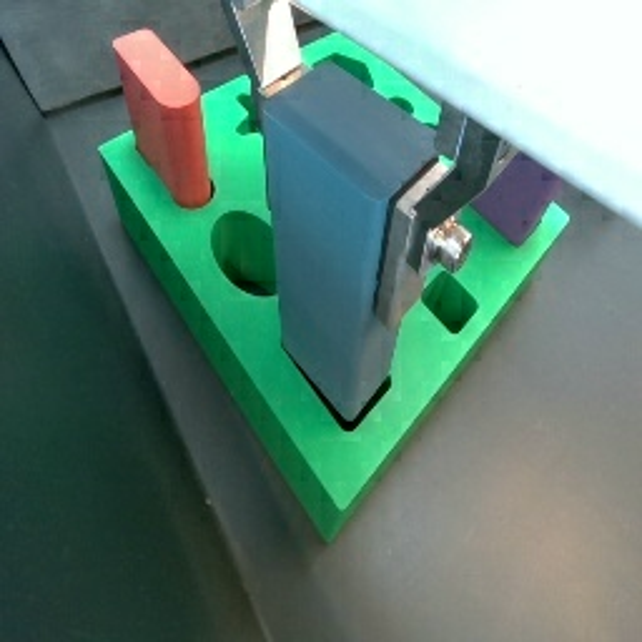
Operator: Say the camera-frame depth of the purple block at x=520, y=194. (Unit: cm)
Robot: The camera is separated from the purple block at x=520, y=194 by 23.5 cm.
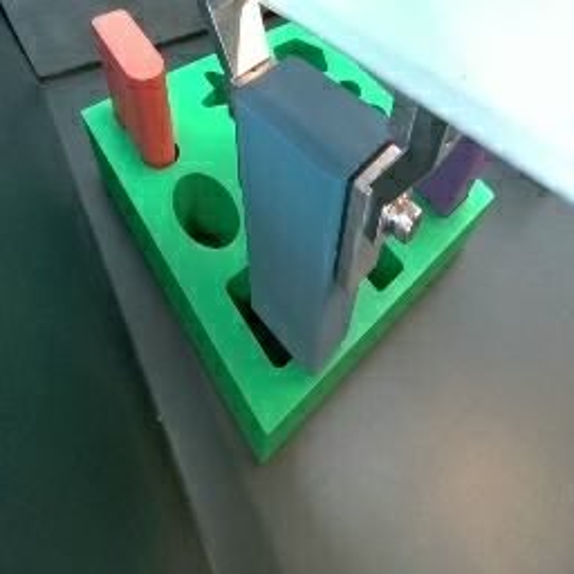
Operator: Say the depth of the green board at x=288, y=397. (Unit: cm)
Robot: The camera is separated from the green board at x=288, y=397 by 18.6 cm.
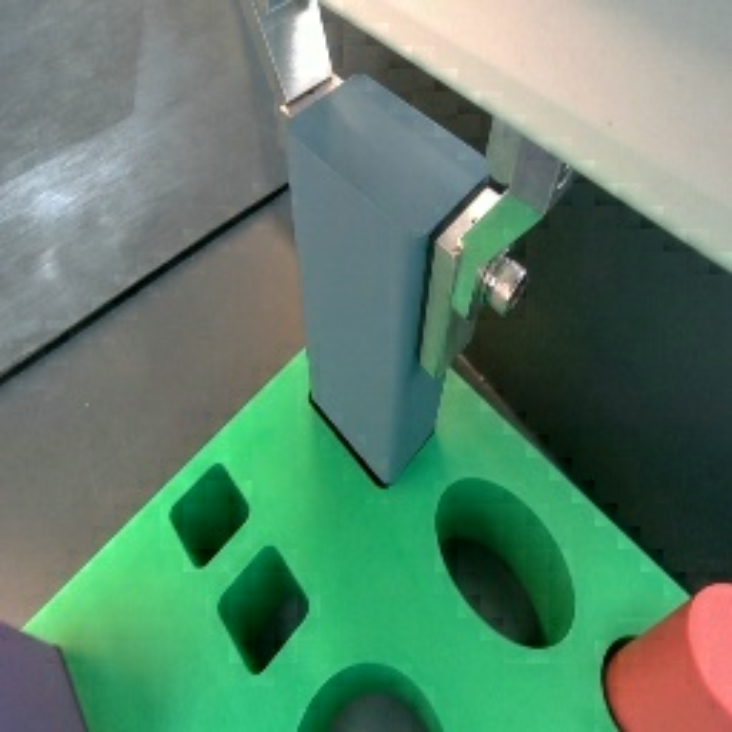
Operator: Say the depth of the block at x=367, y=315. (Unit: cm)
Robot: The camera is separated from the block at x=367, y=315 by 13.4 cm.
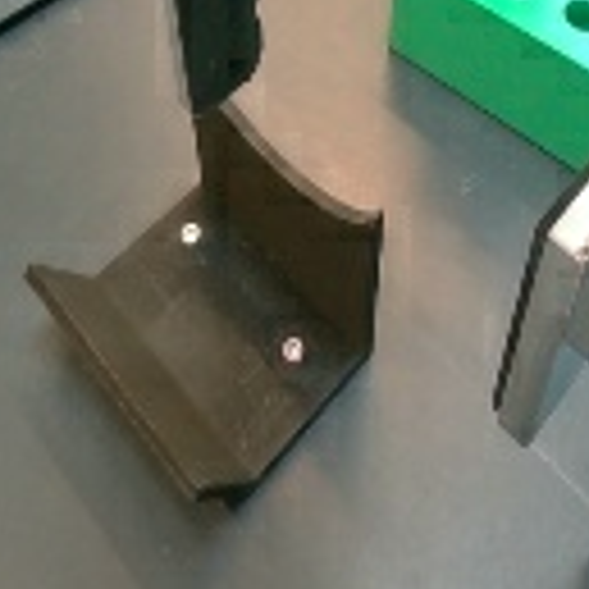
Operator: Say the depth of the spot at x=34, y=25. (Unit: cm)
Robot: The camera is separated from the spot at x=34, y=25 by 46.6 cm.
